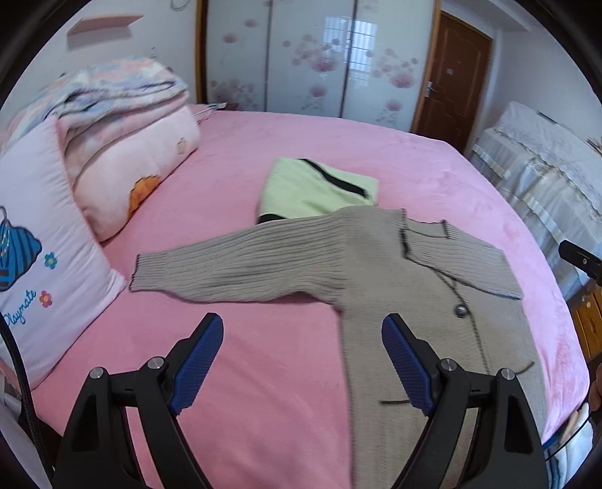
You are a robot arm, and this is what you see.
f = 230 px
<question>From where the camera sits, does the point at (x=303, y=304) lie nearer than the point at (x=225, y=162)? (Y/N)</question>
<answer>Y</answer>
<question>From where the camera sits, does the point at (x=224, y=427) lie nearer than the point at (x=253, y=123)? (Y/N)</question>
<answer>Y</answer>
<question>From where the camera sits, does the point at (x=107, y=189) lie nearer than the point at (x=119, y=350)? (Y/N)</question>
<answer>N</answer>
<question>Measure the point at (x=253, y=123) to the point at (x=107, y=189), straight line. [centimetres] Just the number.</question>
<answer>98.0</answer>
